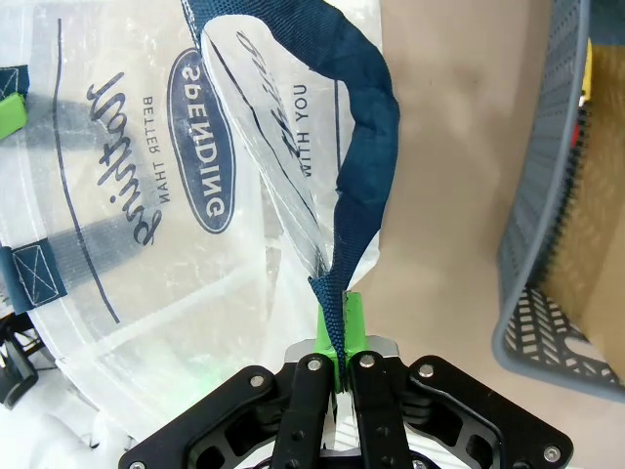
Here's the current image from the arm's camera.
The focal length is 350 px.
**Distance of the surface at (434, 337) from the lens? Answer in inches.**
I'd say 12.9 in.

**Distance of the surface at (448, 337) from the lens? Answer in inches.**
I'd say 12.7 in.

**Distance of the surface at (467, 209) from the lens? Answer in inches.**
I'd say 11.5 in.

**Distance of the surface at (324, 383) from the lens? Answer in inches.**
I'd say 3.8 in.

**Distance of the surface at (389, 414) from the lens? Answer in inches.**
I'd say 3.2 in.

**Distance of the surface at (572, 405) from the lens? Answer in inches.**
I'd say 11.4 in.

